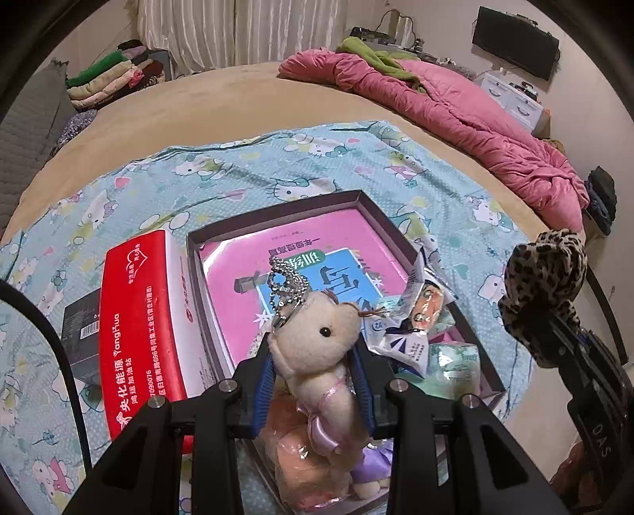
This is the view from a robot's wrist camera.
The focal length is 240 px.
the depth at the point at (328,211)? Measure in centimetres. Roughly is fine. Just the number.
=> 31
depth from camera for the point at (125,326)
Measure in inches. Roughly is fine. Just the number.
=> 5
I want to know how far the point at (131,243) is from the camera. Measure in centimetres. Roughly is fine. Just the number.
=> 16
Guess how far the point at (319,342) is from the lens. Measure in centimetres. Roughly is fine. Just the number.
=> 10
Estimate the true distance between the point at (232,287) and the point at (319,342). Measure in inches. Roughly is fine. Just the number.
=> 6
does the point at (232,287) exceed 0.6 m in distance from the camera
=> Nope.
